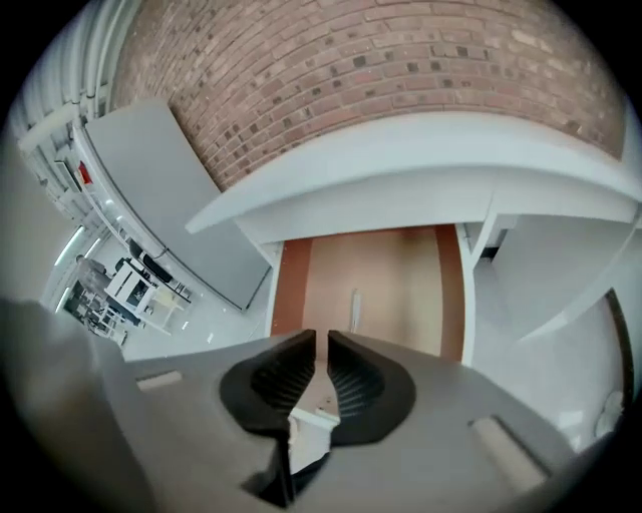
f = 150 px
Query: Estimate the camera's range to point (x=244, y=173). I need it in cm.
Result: Approximately 80.0 cm
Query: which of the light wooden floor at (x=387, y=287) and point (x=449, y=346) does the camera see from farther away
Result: The light wooden floor at (x=387, y=287)
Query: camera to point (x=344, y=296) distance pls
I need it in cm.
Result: Approximately 31.0 cm
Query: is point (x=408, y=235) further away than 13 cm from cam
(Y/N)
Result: Y
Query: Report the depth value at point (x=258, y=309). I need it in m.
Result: Approximately 1.048 m
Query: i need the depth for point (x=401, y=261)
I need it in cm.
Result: Approximately 28.3 cm
